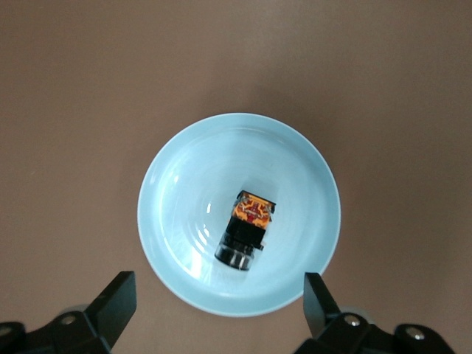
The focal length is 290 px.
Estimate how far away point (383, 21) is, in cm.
28.4
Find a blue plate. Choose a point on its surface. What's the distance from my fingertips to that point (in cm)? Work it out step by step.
Where the fingertips would meet: pixel (220, 288), depth ≈ 16.4 cm
Blue plate: pixel (226, 154), depth ≈ 27.4 cm
Forward = object depth − fingertip depth = 27.4 − 16.4 = 11.0 cm
Right of the fingertips ≈ -0.1 cm
Down from the fingertips ≈ -8.7 cm
Distance = √(forward² + right² + down²) = √(11.0² + (-0.1)² + (-8.7)²) = 14.0 cm
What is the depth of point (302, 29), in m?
0.283
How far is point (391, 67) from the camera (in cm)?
28.4
